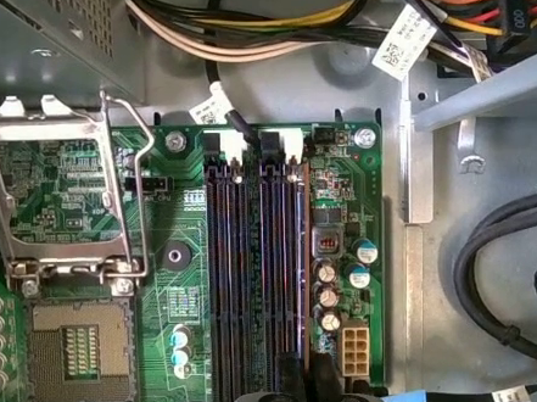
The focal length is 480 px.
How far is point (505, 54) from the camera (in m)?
0.167
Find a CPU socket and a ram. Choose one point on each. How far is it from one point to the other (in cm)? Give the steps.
CPU socket: at (82, 350), depth ~ 18.5 cm
Ram: at (307, 274), depth ~ 17.7 cm
Difference across the image ~ 9.2 cm
Depth difference = 18.5 - 17.7 = 0.8 cm
Total distance = sqrt(difference across the image**2 + depth difference**2) = sqrt(9.2**2 + 0.8**2) = 9.2 cm
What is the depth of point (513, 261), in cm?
20.4
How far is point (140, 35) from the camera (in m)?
0.185
